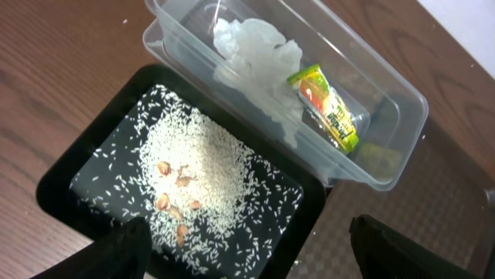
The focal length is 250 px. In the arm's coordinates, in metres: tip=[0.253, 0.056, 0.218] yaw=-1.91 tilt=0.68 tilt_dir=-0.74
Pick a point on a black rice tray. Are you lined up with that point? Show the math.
Black rice tray: at (227, 198)
Going straight down, the gripper lands at: (193, 194)
Gap right in the picture ≈ 0.044 m
Gap up in the picture ≈ -0.005 m
Picture right, in the arm's axes = (cos(yaw), sin(yaw)) = (cos(-1.91), sin(-1.91)) = (-0.333, -0.943)
Picture up, in the arm's axes = (-sin(yaw), cos(yaw)) = (0.943, -0.333)
Move = gap right × picture right + gap up × picture up = 0.044 × (-0.333, -0.943) + (-0.005) × (0.943, -0.333) = (-0.019, -0.040) m
Goal = tip + move = (0.253, 0.056) + (-0.019, -0.040) = (0.234, 0.016) m
Distance to move = √((-0.019)² + (-0.040)²) = 0.044 m
Lined up (within 0.02 m)? 0.044 ≥ 0.02, so no
